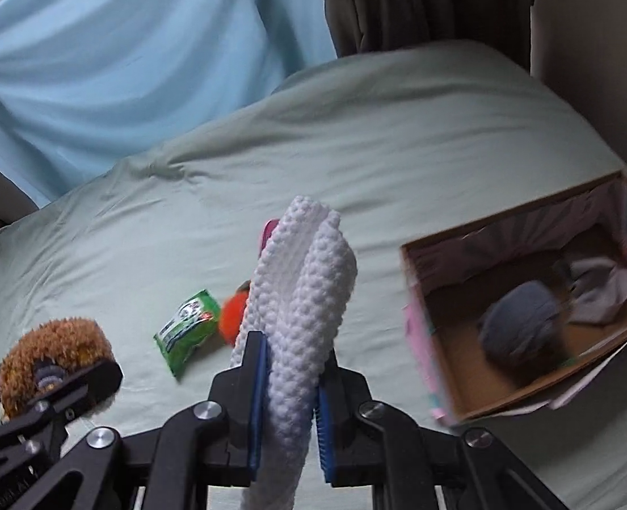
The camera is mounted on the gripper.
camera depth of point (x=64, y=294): 22.8 in.
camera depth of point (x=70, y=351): 5.1 in.
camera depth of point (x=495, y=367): 12.7 in.
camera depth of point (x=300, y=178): 22.3 in.
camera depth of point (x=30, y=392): 4.5 in.
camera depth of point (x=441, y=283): 15.0 in.
